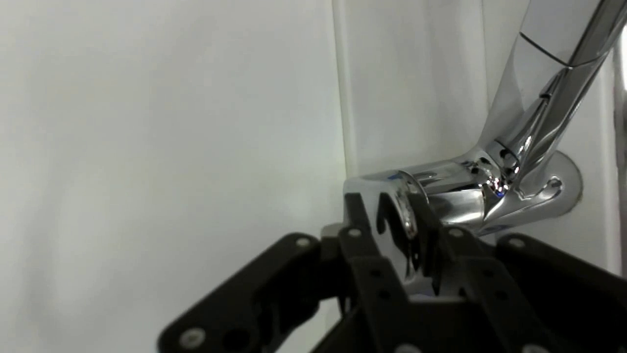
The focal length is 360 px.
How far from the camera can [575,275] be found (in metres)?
0.10

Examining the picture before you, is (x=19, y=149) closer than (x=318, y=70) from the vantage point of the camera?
Yes

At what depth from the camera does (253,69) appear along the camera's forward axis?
25.3 cm

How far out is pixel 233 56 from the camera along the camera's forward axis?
0.25m

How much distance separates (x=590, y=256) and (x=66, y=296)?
36.7 centimetres

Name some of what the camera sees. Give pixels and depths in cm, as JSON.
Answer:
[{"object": "tap handle", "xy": [407, 211], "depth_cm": 16.5}]

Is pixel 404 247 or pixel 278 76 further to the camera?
pixel 278 76

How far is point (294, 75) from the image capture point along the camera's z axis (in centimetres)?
27.0

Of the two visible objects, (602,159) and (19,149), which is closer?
(19,149)

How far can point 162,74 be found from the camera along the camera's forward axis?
0.738ft

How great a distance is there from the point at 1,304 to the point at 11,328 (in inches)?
0.56

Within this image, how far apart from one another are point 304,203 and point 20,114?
0.590 feet

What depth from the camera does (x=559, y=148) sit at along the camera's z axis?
297mm

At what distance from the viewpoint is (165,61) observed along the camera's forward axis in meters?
0.23

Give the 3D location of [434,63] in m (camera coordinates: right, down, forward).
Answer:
(0.106, -0.102, 0.320)

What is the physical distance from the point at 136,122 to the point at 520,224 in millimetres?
274

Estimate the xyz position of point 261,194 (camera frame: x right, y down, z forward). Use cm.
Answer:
(-3.9, 1.2, 25.9)

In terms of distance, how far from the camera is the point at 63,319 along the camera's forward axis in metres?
0.20
